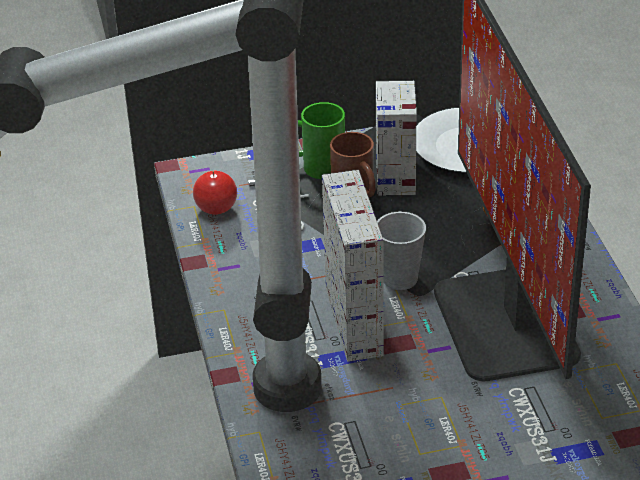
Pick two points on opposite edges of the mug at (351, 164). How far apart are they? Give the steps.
Actual span ≈ 6.7 cm
Opposite edges: (331, 165), (373, 163)
Apparent span = √((373 - 331)² + (165 - 163)²) = 42 px
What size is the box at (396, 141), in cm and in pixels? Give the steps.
Actual span ≈ 18.3 cm
Opposite edges: (396, 81), (396, 194)
Apparent span = 194 - 81 = 113 px
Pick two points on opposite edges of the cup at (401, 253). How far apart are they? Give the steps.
Actual span ≈ 11.6 cm
Opposite edges: (401, 212), (401, 289)
Apparent span = 289 - 212 = 77 px
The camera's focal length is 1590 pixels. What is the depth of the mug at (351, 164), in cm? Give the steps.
Depth = focal length × actual span / apparent span = 1590 × 6.7 / 42 = 253.6 cm
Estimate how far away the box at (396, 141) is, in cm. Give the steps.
Depth = focal length × actual span / apparent span = 1590 × 18.3 / 113 = 257.5 cm
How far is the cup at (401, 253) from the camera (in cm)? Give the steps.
Depth = focal length × actual span / apparent span = 1590 × 11.6 / 77 = 239.5 cm
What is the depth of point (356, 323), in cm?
223.7
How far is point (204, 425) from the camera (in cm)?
322.8
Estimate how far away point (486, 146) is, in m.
2.27
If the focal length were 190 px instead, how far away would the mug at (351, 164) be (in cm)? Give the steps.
Depth = focal length × actual span / apparent span = 190 × 6.7 / 42 = 30.3 cm
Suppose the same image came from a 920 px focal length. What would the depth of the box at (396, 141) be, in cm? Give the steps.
Depth = focal length × actual span / apparent span = 920 × 18.3 / 113 = 149.0 cm
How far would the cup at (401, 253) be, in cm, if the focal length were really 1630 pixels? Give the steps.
Depth = focal length × actual span / apparent span = 1630 × 11.6 / 77 = 245.6 cm
